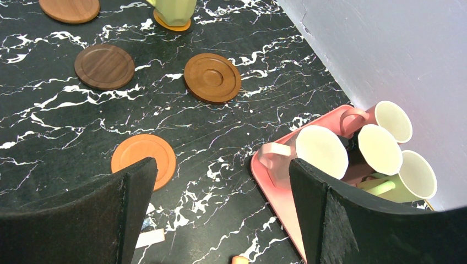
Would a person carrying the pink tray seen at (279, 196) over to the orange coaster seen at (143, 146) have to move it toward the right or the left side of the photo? left
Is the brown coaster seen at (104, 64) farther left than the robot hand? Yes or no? yes
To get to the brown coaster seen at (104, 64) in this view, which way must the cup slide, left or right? left
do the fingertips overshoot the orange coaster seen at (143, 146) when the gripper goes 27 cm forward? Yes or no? yes
